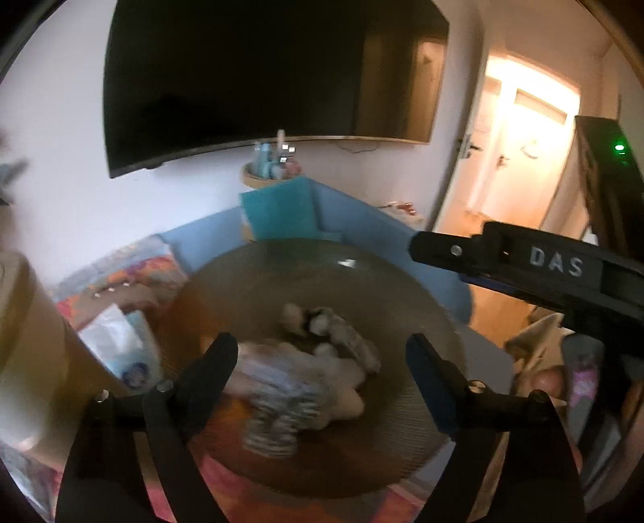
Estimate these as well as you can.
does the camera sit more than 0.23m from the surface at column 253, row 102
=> Yep.
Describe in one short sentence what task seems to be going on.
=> The gripper seems to be reaching for the small pale objects in the wide round bowl.
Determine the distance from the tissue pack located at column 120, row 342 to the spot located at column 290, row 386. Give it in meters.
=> Just about 0.157m.
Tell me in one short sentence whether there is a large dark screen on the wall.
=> Yes, a large dark screen is mounted on the wall.
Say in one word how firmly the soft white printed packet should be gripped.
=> Gently
